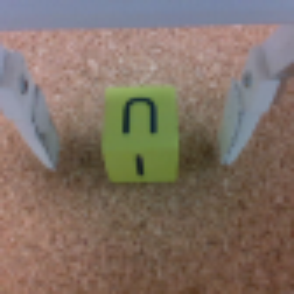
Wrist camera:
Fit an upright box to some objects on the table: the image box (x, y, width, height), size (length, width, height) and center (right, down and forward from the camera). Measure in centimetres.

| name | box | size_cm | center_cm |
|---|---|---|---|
| yellow-green cube | [102, 88, 76, 94] | [3.8, 3.5, 3.5] | [-0.4, -0.5, 18.3] |

